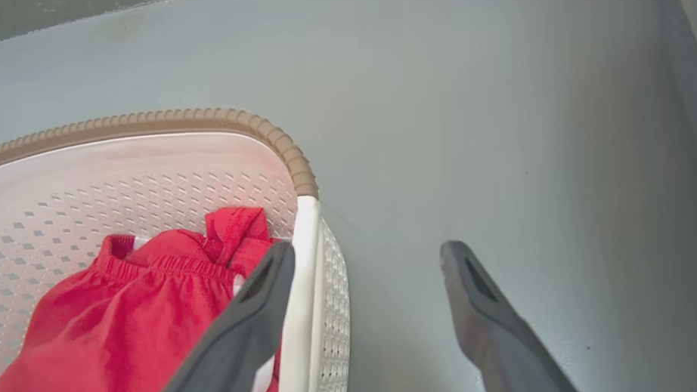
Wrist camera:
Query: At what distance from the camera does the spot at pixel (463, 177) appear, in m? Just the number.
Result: 0.289
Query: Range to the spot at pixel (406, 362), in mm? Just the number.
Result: 246
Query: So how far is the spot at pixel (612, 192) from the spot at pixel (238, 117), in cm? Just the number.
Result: 25.6
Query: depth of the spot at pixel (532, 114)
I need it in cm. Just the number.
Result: 29.5
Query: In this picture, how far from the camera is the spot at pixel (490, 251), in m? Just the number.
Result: 0.263
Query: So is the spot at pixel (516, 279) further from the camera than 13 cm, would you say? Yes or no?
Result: yes
